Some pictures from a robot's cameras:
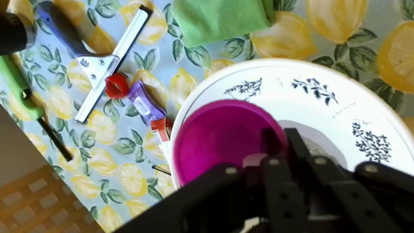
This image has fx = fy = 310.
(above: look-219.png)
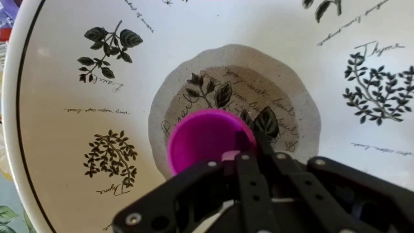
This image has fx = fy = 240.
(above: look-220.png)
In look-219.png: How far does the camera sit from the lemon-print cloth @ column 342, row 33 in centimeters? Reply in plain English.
The camera is 34.9 centimeters from the lemon-print cloth @ column 342, row 33.
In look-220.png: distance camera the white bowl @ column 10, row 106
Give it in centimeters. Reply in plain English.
Approximately 17.8 centimeters.
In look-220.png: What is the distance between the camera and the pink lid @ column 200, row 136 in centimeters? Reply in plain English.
Its depth is about 18.1 centimeters.
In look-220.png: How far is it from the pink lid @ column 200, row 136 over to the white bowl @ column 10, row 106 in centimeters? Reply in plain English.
That's roughly 14.5 centimeters.
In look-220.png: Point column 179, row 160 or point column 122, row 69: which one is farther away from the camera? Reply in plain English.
Point column 122, row 69, it's more distant.
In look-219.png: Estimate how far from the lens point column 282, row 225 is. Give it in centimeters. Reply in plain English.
Somewhere near 8.3 centimeters.
